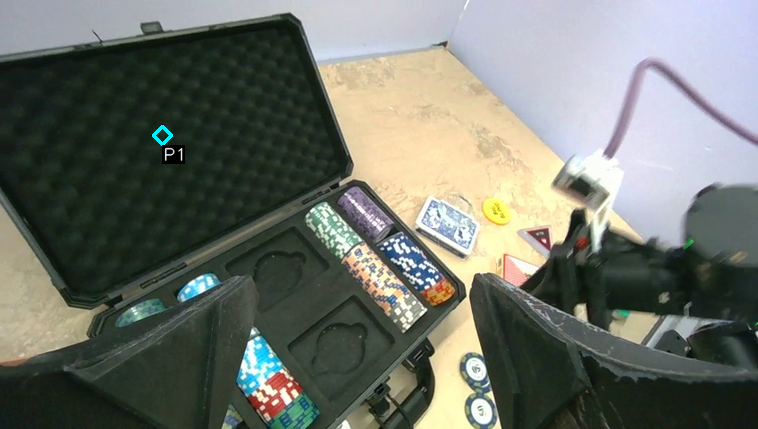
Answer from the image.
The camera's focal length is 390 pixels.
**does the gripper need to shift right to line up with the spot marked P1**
no

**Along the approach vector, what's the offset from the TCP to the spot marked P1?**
23.7 cm

